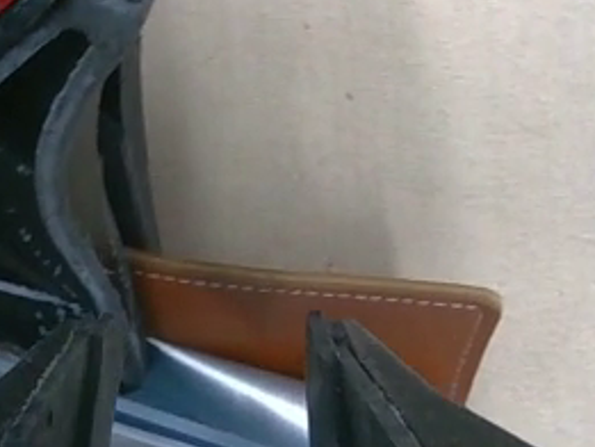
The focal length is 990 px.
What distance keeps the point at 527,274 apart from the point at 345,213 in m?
0.044

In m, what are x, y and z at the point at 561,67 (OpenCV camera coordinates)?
(0.061, -0.037, 0.233)

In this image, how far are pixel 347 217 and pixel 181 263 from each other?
62 mm

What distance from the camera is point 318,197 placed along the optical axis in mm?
240

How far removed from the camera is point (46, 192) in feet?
0.448

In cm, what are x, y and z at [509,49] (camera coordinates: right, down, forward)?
(4.9, -4.1, 23.4)

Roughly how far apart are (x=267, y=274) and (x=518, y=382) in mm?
80

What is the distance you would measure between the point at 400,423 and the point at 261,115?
0.152 meters

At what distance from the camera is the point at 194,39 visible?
0.788ft

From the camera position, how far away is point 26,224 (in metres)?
0.162

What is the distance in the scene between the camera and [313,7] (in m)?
0.237

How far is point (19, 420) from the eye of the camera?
0.095 m

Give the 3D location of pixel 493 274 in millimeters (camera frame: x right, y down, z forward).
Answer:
(45, 11, 237)

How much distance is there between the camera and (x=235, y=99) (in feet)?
0.788

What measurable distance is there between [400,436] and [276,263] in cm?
15.0

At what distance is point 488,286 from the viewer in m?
0.237

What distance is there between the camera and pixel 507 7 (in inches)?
9.18
